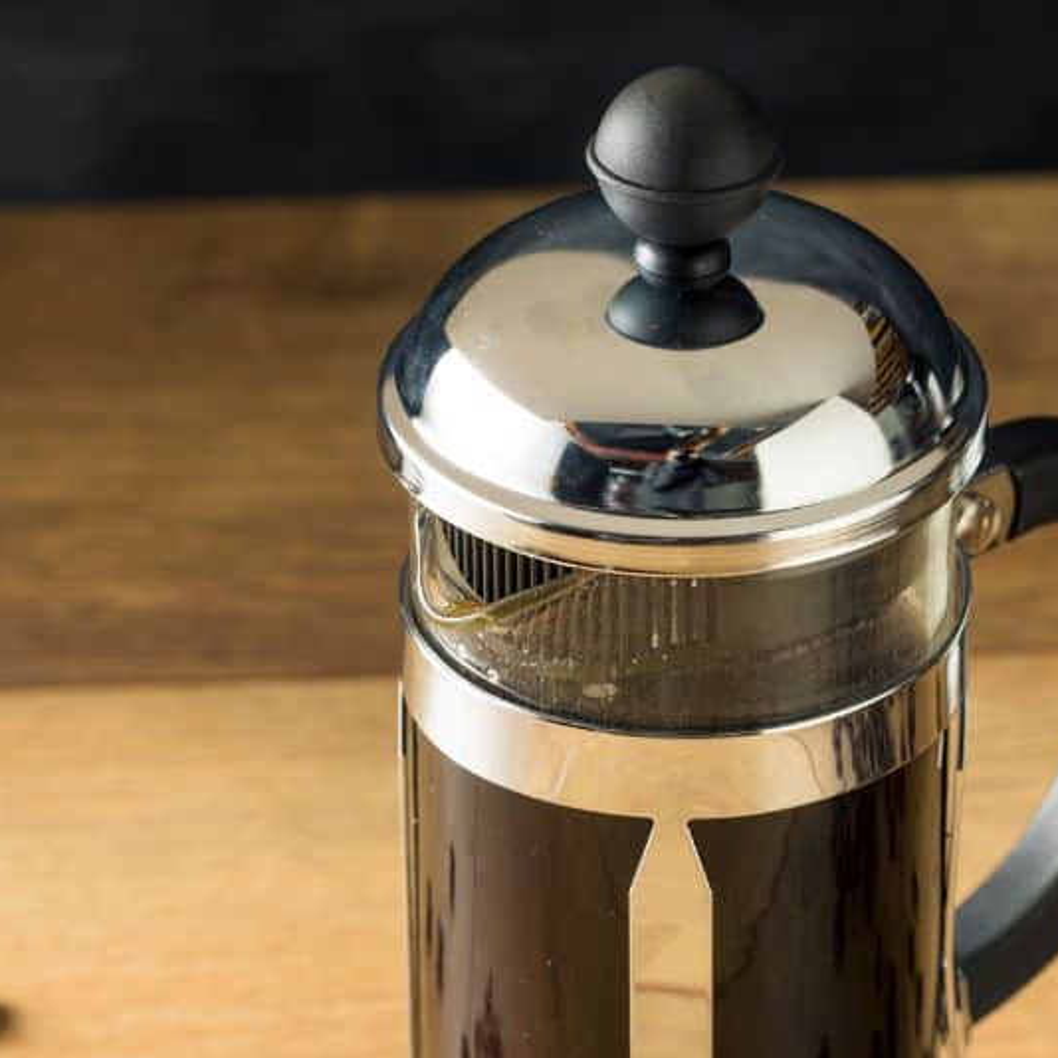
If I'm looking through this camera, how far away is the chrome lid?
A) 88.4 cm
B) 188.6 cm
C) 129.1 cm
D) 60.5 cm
D) 60.5 cm
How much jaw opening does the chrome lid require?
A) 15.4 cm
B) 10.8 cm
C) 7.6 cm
C) 7.6 cm
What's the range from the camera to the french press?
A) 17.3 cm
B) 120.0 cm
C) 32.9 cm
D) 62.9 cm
D) 62.9 cm
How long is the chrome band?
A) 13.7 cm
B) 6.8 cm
B) 6.8 cm
